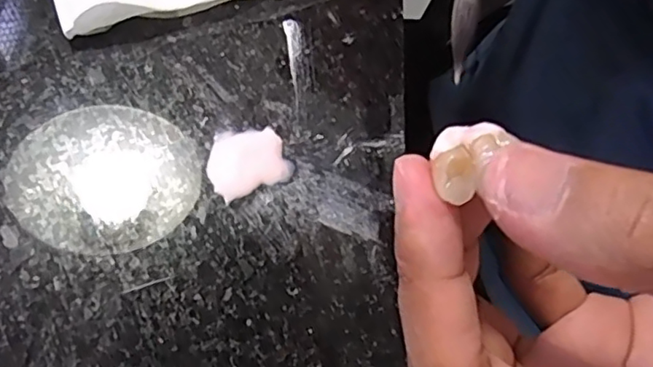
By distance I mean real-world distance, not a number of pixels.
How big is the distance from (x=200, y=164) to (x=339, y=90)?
0.133ft

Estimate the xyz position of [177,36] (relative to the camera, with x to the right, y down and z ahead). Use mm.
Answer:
(-39, -39, 149)

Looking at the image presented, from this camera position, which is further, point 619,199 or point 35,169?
point 35,169

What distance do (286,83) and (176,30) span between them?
0.108 ft

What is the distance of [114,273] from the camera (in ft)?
0.397

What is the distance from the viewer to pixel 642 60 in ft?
0.938

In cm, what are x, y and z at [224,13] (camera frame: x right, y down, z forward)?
(-2.7, -4.6, 15.4)

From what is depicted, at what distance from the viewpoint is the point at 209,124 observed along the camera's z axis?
13.9 centimetres

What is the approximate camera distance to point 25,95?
135 mm

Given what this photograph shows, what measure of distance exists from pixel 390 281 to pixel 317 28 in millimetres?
70

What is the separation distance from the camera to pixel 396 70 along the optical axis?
154mm

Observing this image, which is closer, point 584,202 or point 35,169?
point 584,202

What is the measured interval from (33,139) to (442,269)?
0.096 meters

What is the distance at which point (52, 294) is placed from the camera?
0.384ft

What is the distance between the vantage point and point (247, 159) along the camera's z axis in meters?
0.136

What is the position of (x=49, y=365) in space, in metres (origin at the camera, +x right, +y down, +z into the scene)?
(-0.055, 0.036, 0.111)

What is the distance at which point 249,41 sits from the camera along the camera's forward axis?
152 millimetres

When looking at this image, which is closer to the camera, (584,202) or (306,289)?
(584,202)

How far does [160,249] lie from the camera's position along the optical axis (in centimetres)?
12.5

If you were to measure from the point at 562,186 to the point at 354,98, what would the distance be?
0.057 metres

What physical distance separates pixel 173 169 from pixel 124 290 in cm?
3.0
